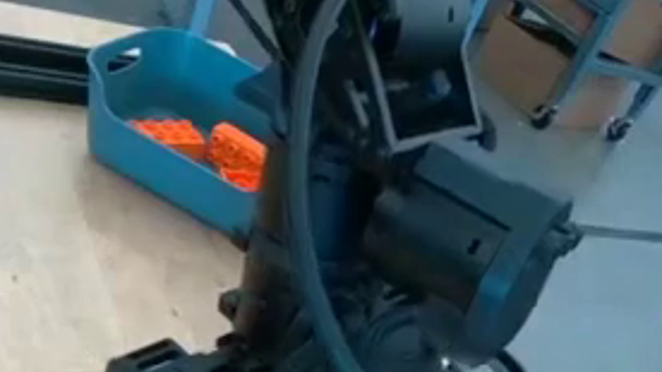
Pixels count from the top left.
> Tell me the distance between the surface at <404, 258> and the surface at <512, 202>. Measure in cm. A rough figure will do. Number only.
5
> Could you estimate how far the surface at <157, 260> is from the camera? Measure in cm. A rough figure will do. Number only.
55
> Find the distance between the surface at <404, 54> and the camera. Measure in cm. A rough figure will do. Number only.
29
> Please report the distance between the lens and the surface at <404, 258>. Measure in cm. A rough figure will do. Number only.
29
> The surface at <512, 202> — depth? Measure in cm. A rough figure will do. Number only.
28
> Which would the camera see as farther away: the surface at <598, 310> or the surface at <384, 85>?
surface at <598, 310>
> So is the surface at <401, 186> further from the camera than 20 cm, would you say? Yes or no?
yes
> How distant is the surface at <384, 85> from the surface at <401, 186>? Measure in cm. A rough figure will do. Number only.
4
